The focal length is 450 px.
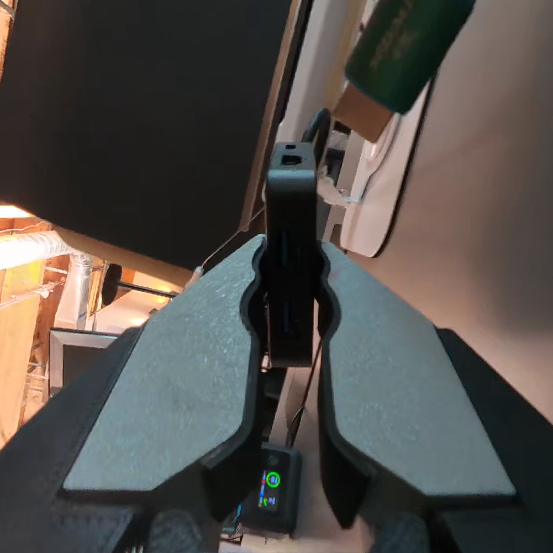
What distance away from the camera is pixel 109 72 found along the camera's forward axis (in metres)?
0.356

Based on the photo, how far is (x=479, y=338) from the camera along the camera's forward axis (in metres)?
0.179

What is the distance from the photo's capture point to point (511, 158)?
0.617 ft

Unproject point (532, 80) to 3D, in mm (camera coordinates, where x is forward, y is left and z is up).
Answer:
(186, -109, 83)

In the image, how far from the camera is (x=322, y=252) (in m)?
0.120

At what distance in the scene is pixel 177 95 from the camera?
314mm

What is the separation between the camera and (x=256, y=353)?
0.289 feet

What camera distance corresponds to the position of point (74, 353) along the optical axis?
30.36 inches

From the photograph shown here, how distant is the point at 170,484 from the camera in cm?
6.5

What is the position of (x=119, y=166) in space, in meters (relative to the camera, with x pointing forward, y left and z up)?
(0.341, 0.117, 0.083)

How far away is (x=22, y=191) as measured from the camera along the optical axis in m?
0.416
